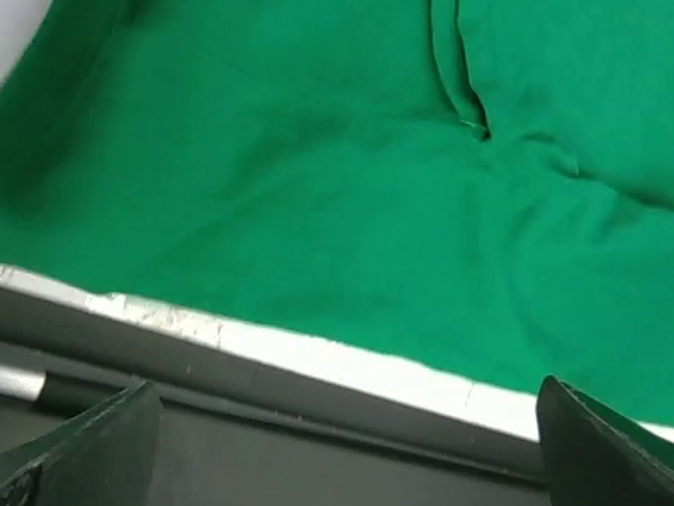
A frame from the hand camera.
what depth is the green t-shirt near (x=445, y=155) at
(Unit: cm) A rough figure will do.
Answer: Approximately 29 cm.
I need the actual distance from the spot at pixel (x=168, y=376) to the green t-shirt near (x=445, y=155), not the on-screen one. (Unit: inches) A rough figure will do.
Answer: Approximately 6 in.
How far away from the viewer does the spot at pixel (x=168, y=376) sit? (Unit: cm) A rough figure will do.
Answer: Approximately 27 cm.
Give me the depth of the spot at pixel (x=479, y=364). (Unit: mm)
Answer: Approximately 350 mm.
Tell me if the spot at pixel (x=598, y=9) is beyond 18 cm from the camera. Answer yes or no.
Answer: Yes.
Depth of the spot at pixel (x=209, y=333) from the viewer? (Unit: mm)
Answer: Approximately 275 mm.
